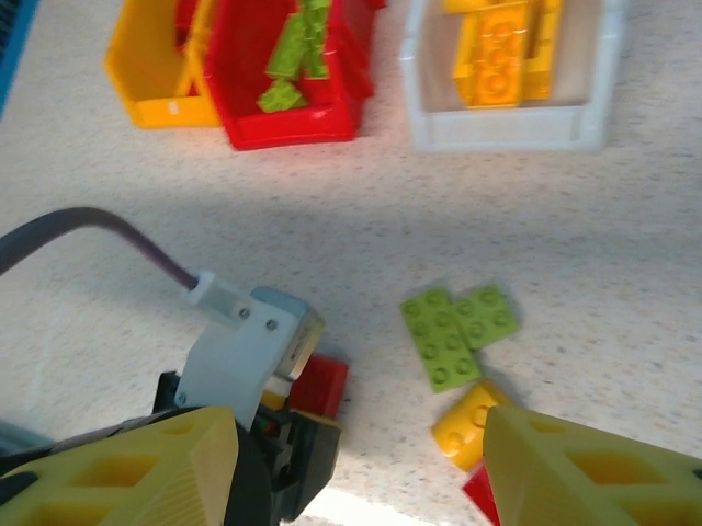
Prompt: how much the gripper must go left-right, up-down and front-back for touching the yellow-orange lego at pixel (456, 433)? Roughly is fine. Tell me briefly.
Response: The move is 6 cm to the right, 13 cm down and 11 cm forward.

Prompt: Tell me the along-axis distance from the gripper's tips to the light green lego at pixel (452, 366). Roughly is fine. Tell me briefly.
Response: Looks like 15 cm.

Prompt: Which direction, left or right, aligns the end effector with the light green lego at pixel (452, 366)? Tell me briefly.
Response: Right, no doubt.

